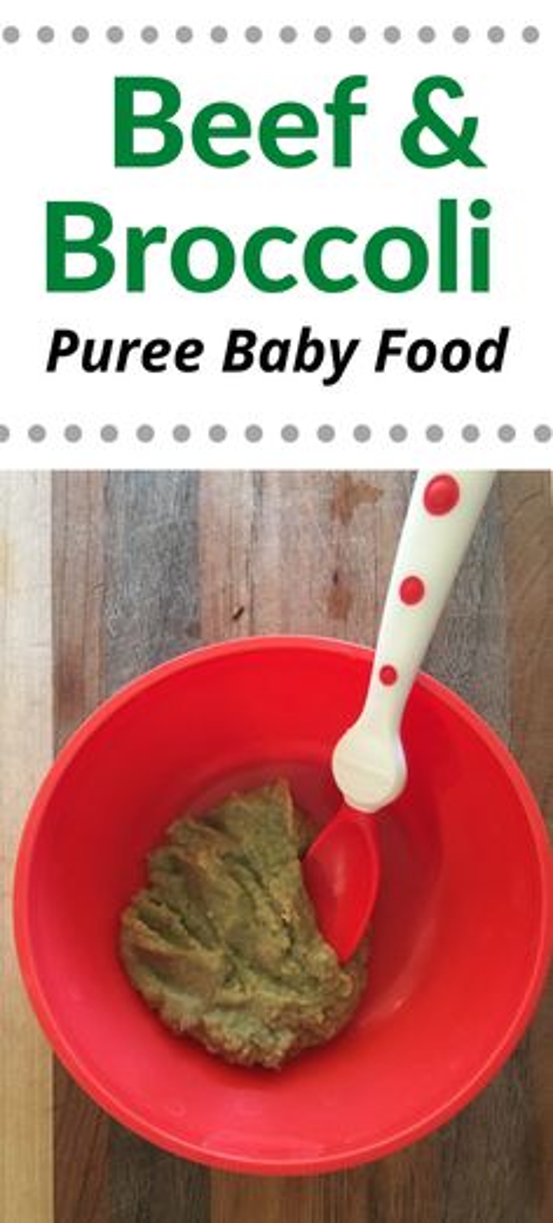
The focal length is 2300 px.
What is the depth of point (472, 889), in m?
0.590
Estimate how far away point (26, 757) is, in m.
0.609
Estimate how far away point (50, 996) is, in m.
0.547
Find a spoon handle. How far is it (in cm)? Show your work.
Position in the image: (420, 586)
Opposite edges: (373, 732), (458, 472)
Size in pixels = sqrt((458 - 373)**2 + (732 - 472)**2) = 274 px
Physical size ~ 6.1 cm
Depth = focal length * physical size / size in pixels = 2300 * 6.1 / 274 = 51.2 cm
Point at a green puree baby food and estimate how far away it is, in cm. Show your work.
Position in the image: (237, 935)
Opposite edges: (209, 814), (272, 1067)
Size in pixels = sqrt((272 - 209)**2 + (1067 - 814)**2) = 261 px
Physical size ~ 6.6 cm
Depth = focal length * physical size / size in pixels = 2300 * 6.6 / 261 = 58.2 cm
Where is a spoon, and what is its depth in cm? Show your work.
Position in the image: (387, 701)
Opposite edges: (326, 940), (453, 472)
Size in pixels = sqrt((453 - 326)**2 + (940 - 472)**2) = 485 px
Physical size ~ 11.5 cm
Depth = focal length * physical size / size in pixels = 2300 * 11.5 / 485 = 54.5 cm
